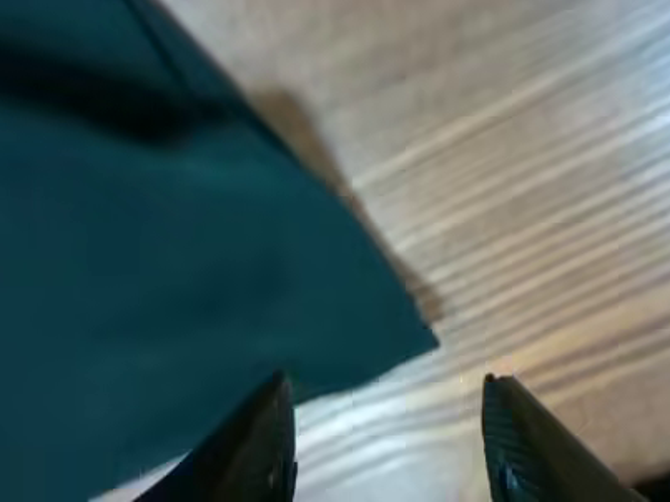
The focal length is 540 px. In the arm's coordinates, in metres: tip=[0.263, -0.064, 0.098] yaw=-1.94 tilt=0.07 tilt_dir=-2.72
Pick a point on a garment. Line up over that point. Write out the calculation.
Garment: pixel (123, 261)
Where the gripper would land: (388, 158)
Gap right in the image ≈ -0.102 m
Gap up in the image ≈ -0.043 m
Image right, in the arm's axes = (cos(yaw), sin(yaw)) = (cos(-1.94), sin(-1.94)) = (-0.361, -0.933)
Image up, in the arm's axes = (-sin(yaw), cos(yaw)) = (0.933, -0.361)
Move = gap right × image right + gap up × image up = -0.102 × (-0.361, -0.933) + (-0.043) × (0.933, -0.361) = (-0.003, 0.111) m
New position = tip + move = (0.263, -0.064) + (-0.003, 0.111) = (0.260, 0.047) m
Length of the move = √((-0.003)² + 0.111²) = 0.111 m
Already lined up (within 0.02 m)? 0.111 ≥ 0.02, so no
